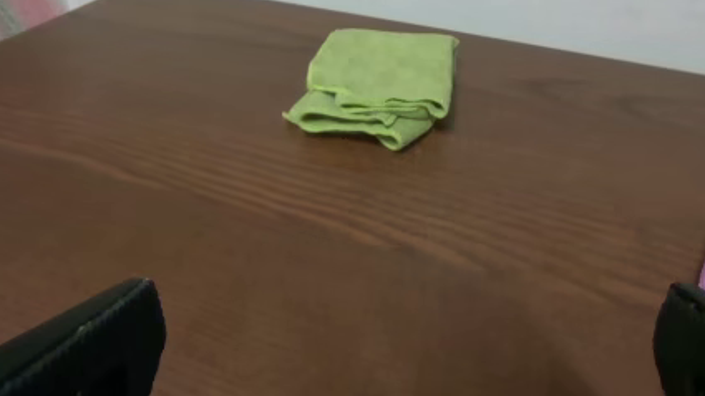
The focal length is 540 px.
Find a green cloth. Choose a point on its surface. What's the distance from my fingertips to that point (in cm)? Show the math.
Where the fingertips would meet: at (400, 308), depth ≈ 9.5 cm
Green cloth: at (380, 73), depth ≈ 44.9 cm
Forward = object depth − fingertip depth = 44.9 − 9.5 = 35.4 cm
Right of the fingertips ≈ -2.0 cm
Down from the fingertips ≈ -7.1 cm
Total distance = √(forward² + right² + down²) = √(35.4² + (-2.0)² + (-7.1)²) = 36.2 cm
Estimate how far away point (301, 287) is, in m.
0.307
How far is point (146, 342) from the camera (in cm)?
9.1
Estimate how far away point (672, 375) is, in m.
0.090
